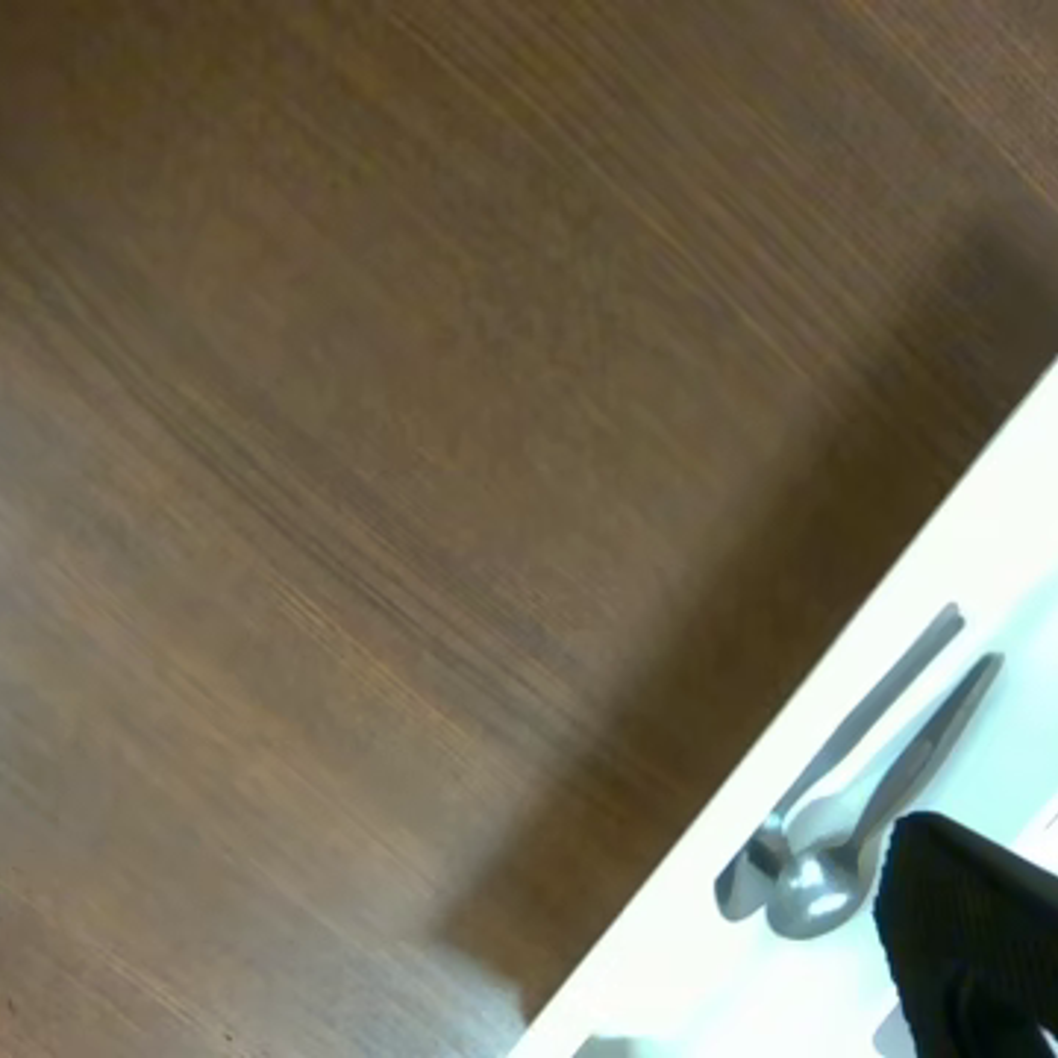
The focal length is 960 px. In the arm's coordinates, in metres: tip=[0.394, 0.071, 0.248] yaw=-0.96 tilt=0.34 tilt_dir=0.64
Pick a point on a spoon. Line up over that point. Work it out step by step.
Spoon: pixel (824, 883)
Going straight down, the gripper lands at: (441, 543)
Error right in the picture ≈ 0.145 m
Error up in the picture ≈ -0.125 m
Picture right, in the arm's axes = (cos(yaw), sin(yaw)) = (cos(-0.96), sin(-0.96)) = (0.574, -0.819)
Picture up, in the arm's axes = (-sin(yaw), cos(yaw)) = (0.819, 0.574)
Move = error right × picture right + error up × picture up = 0.145 × (0.574, -0.819) + (-0.125) × (0.819, 0.574) = (-0.019, -0.191) m
Target = tip + move = (0.394, 0.071) + (-0.019, -0.191) = (0.375, -0.120) m
Length of the move = √((-0.019)² + (-0.191)²) = 0.192 m
Already lined up (within 0.02 m)? 0.192 ≥ 0.02, so no
